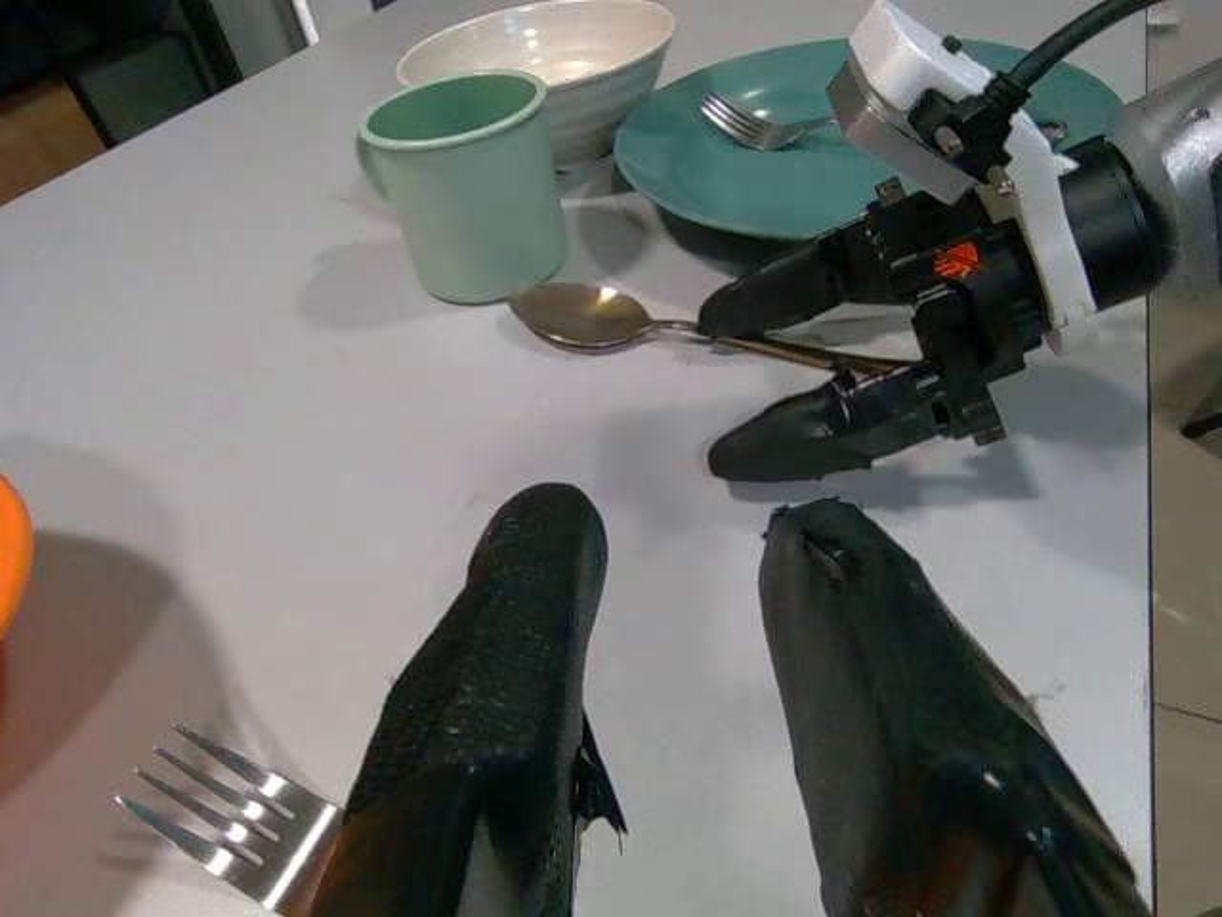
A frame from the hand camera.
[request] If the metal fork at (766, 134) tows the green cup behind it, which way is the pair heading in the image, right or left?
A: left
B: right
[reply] B
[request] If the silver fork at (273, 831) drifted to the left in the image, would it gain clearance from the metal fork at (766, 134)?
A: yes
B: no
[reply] A
